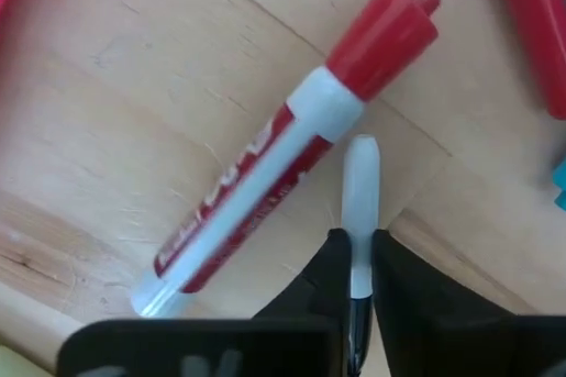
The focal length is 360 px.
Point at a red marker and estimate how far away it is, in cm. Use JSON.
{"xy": [391, 34], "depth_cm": 7.6}
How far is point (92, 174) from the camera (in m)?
0.111
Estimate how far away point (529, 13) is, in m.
0.084
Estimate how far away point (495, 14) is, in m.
0.090
